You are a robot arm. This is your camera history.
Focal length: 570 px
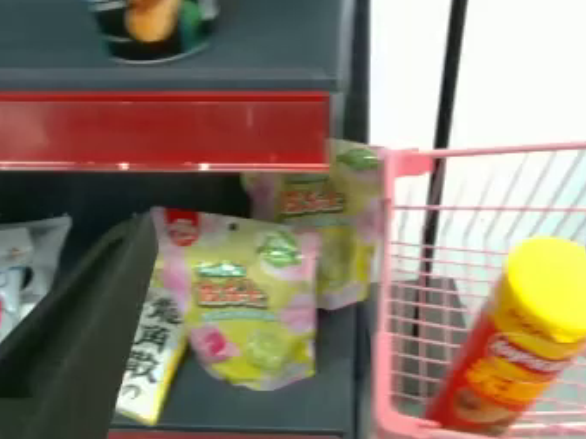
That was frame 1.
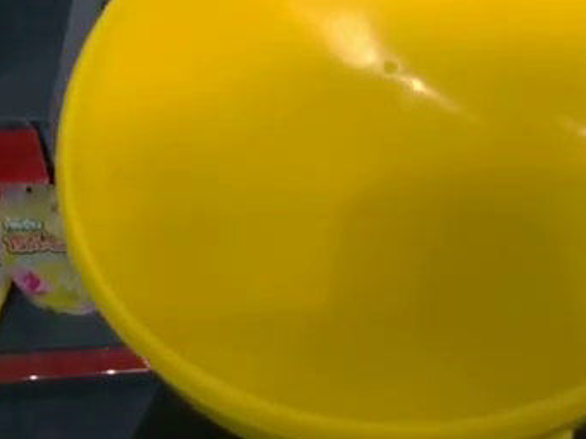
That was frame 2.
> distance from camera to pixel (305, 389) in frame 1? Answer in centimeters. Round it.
62 cm.
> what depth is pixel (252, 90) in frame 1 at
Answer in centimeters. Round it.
29 cm.
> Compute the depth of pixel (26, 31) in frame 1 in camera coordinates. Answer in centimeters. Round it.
36 cm.
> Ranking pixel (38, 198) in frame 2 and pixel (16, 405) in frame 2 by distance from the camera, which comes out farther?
Pixel (16, 405) in frame 2.
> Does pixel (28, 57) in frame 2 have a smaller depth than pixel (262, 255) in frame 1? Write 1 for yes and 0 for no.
1
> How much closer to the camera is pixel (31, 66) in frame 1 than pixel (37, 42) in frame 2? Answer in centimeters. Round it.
15 cm.
